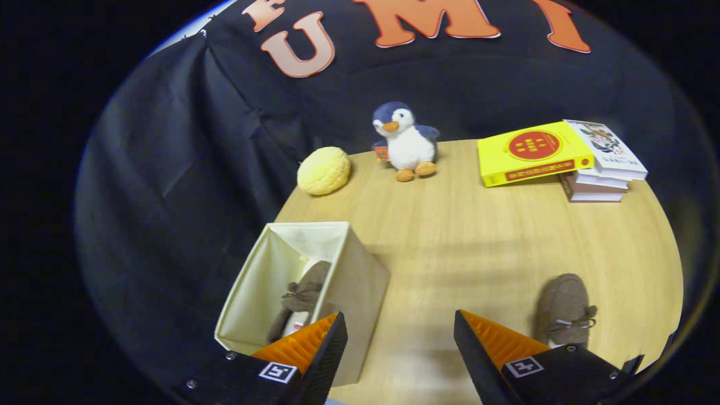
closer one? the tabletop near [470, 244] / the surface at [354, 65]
tabletop near [470, 244]
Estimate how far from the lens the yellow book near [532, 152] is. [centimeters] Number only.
36.6
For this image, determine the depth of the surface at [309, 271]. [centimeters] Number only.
40.6
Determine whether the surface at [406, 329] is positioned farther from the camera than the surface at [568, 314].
yes
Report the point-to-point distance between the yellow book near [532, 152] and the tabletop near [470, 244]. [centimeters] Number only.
27.5
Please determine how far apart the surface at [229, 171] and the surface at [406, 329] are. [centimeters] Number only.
101.1
